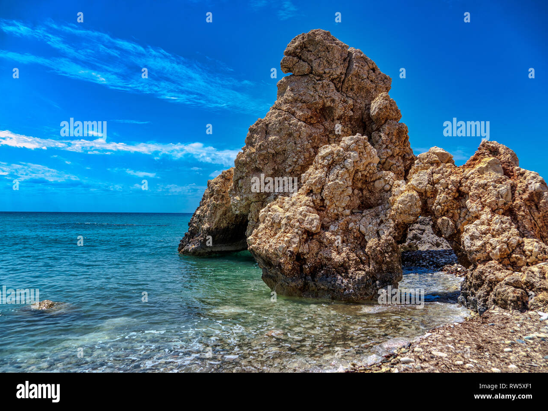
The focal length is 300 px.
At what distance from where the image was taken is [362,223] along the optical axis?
484 inches

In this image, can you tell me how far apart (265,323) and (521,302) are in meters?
7.28

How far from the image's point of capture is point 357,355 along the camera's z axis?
23.6 feet

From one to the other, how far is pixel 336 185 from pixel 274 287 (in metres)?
5.29

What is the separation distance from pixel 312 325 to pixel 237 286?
7030mm

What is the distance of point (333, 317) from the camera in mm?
9960

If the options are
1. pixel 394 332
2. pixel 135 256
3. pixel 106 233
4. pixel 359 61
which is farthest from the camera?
pixel 106 233

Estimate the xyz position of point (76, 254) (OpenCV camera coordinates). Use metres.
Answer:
(-17.81, 4.43, 27.15)

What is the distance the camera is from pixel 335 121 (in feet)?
62.0

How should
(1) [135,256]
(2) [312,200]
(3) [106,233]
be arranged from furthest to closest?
(3) [106,233] → (1) [135,256] → (2) [312,200]

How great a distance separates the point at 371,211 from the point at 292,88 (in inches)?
423

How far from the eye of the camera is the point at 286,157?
63.6 ft

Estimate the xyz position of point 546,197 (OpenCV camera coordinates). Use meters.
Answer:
(8.50, -0.25, 9.39)

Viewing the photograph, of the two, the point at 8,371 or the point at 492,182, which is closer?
the point at 8,371

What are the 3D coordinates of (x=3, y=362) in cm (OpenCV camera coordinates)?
(-680, 393, 757)

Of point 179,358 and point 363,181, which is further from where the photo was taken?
point 363,181

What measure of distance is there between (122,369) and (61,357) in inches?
80.1

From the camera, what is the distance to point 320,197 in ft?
42.4

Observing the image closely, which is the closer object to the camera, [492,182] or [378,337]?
[378,337]

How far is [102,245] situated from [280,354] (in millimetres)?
34657

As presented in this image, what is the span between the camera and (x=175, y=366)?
7.10 metres

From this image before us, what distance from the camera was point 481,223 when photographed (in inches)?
381
